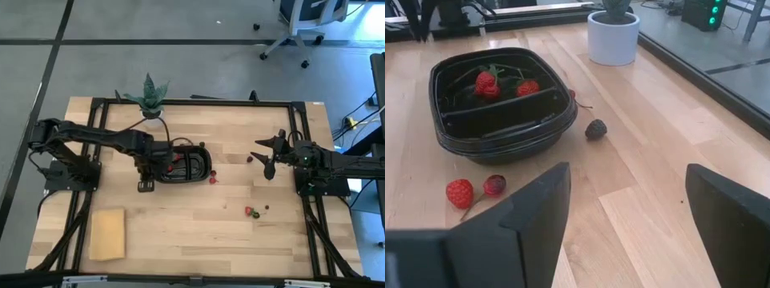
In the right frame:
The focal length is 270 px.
- fingertip distance (the dark berry located at <596, 129>): 0.233 m.
- Wrist-cam up/down from the gripper's centerline toward the cherry located at <494, 185>: Down.
- gripper lateral delta to the cherry located at <494, 185>: Left by 0.115 m.
- remaining end effector advance to the green plant located at <613, 35>: 0.415 m.
- fingertips to the cherry located at <494, 185> along approach axis: 0.136 m.
